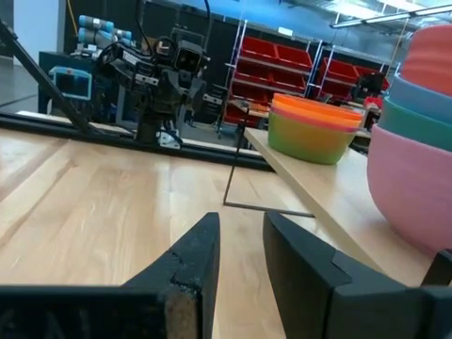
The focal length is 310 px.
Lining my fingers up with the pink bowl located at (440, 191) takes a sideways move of 12.4 cm right.
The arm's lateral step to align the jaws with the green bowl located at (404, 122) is 11.1 cm right.
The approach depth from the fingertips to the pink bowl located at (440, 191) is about 6.6 cm.
